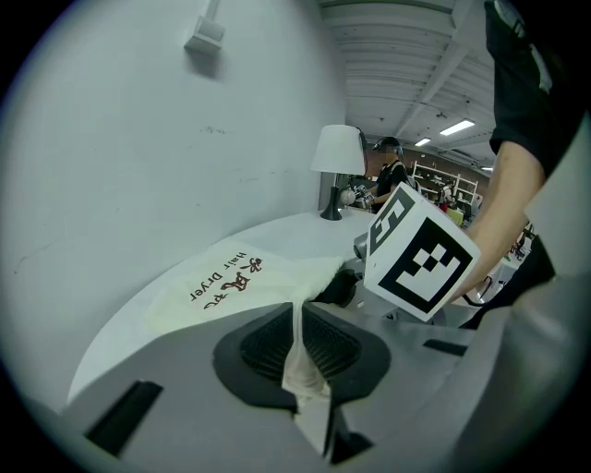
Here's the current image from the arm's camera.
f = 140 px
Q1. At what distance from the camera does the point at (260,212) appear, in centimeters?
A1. 54.3

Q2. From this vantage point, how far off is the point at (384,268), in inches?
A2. 2.8

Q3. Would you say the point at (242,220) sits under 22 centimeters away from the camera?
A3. no

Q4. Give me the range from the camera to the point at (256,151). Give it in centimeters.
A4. 43.0

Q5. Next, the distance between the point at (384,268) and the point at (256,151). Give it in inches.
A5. 20.2

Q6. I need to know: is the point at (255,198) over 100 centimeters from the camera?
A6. no

